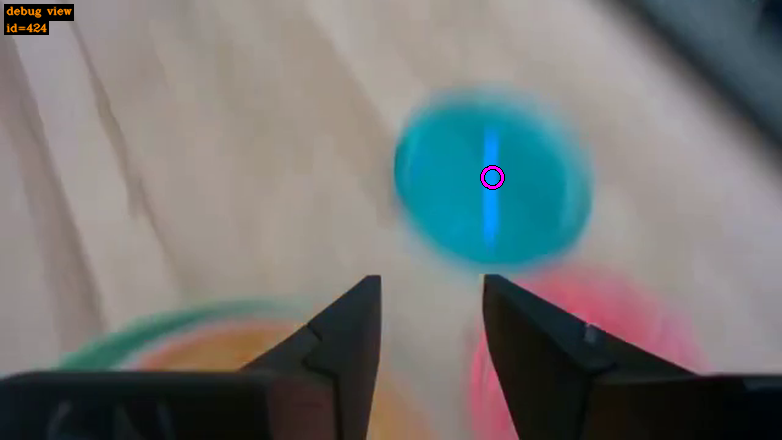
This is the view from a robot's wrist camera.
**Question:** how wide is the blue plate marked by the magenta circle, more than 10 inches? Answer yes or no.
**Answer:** no

